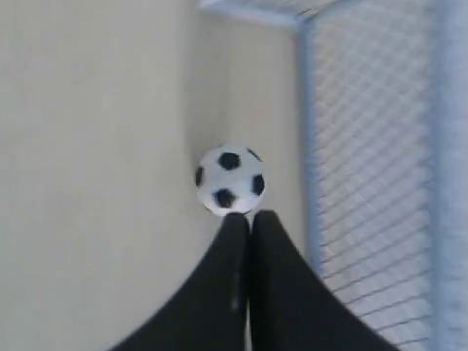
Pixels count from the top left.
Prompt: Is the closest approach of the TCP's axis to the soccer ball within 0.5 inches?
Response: no

